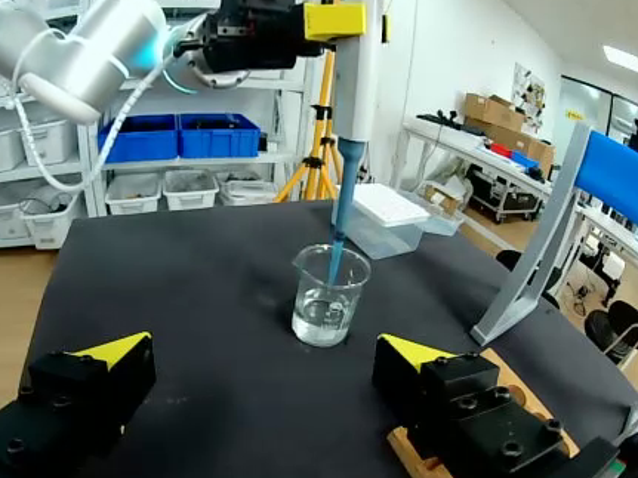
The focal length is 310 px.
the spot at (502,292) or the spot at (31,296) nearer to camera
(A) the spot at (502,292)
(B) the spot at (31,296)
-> A
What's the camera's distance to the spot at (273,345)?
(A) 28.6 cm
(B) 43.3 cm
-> A
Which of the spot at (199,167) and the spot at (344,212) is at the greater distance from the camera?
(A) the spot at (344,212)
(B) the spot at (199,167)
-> B
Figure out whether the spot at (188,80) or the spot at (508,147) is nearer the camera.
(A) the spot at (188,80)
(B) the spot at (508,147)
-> A
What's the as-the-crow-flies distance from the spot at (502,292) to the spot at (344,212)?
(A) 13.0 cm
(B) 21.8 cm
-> B
